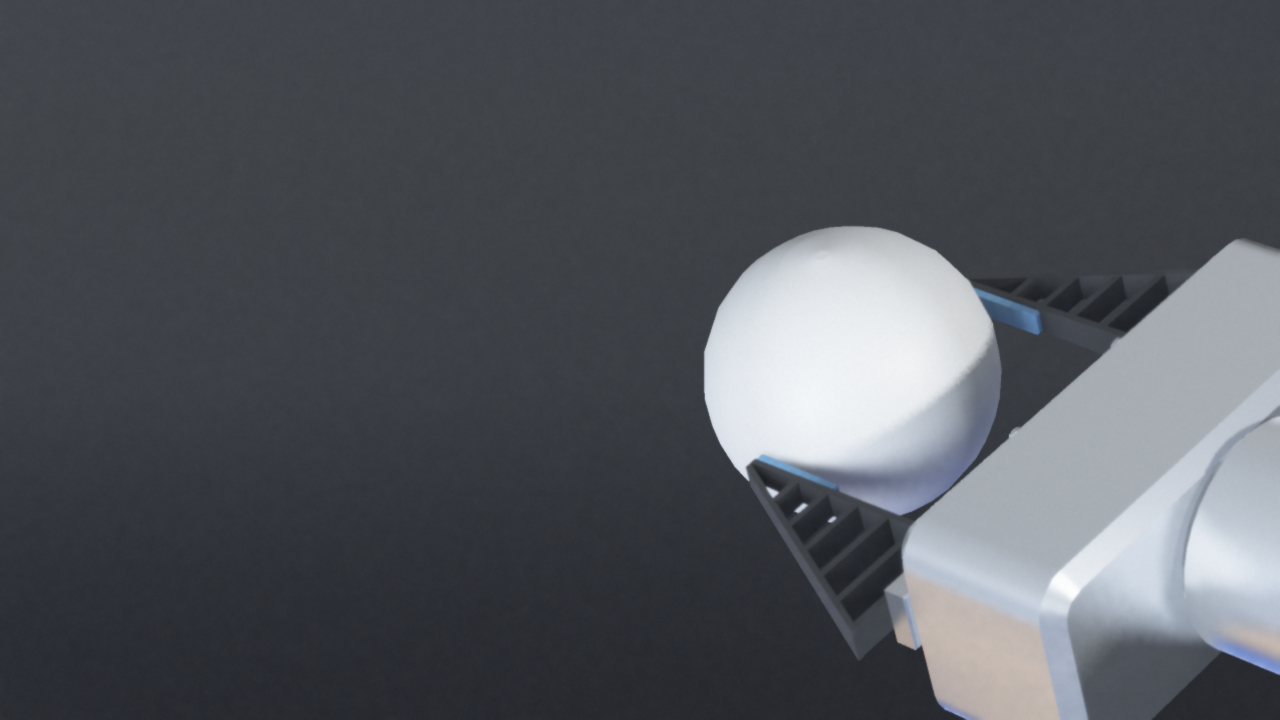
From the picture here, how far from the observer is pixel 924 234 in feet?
4.360

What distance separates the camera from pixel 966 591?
0.791 metres

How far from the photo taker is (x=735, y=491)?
1510 millimetres

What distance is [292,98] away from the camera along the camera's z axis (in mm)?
1251

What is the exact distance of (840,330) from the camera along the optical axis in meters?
0.857

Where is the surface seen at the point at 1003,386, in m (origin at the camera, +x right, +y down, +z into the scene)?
(0.131, 0.010, 1.430)

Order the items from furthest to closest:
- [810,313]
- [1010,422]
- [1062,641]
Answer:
1. [1010,422]
2. [810,313]
3. [1062,641]

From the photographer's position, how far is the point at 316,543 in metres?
1.554

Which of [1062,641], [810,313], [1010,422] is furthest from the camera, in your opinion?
[1010,422]

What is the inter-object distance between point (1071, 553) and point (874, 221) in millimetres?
546

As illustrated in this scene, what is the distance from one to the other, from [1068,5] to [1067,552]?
0.445m

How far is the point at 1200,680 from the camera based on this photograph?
1.677 m

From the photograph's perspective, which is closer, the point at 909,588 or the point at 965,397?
the point at 909,588

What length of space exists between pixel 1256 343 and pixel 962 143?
1.506 ft

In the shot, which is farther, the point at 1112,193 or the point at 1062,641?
the point at 1112,193

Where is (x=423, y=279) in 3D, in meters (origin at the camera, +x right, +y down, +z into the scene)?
(-0.074, -0.028, 1.358)

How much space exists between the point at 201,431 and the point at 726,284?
0.225 m

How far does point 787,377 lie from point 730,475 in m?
0.639

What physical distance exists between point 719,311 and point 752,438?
0.033 m

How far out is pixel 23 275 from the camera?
1357 mm

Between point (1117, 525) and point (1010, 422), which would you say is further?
point (1010, 422)

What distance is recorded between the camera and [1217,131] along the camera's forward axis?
126.7 cm

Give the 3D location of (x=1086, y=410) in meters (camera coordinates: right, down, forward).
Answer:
(0.092, 0.010, 0.816)
